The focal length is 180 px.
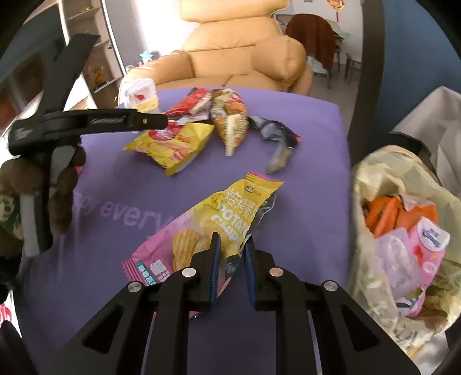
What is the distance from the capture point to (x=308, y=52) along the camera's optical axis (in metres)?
1.261

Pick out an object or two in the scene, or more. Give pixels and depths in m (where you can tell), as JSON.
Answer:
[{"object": "yellowish trash bag", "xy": [403, 230]}, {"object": "dark wrapper", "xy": [276, 135], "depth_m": 0.186}]

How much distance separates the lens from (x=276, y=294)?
6.6 cm

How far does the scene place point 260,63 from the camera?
42.3 cm

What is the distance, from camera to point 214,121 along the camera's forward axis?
0.196 meters

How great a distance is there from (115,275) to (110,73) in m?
2.123

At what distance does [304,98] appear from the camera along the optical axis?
0.270m

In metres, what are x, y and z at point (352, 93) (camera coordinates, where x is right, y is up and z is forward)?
(1.521, 1.239, 1.567)

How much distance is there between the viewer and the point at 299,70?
0.362 metres

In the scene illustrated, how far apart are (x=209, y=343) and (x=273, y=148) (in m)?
0.190

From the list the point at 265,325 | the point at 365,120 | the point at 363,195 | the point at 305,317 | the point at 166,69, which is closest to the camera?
the point at 305,317

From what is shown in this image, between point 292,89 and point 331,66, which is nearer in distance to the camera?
point 292,89

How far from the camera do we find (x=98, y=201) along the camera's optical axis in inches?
6.74

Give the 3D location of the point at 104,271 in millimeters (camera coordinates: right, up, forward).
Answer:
(-113, -70, 120)

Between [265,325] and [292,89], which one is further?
[292,89]

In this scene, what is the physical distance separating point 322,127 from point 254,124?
9.7 cm

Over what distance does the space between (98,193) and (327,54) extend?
2.083m

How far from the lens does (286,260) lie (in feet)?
0.379
